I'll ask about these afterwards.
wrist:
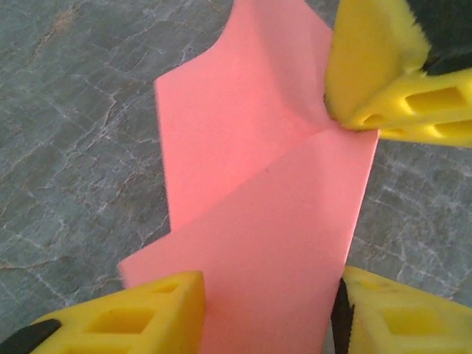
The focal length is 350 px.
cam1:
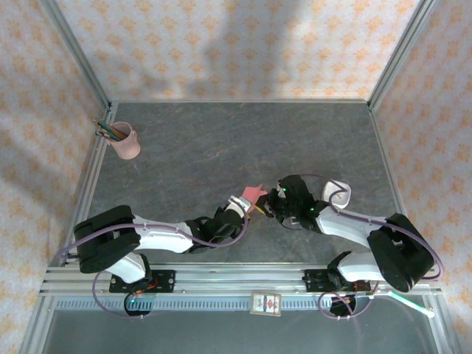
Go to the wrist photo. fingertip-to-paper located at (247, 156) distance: 7.6 cm
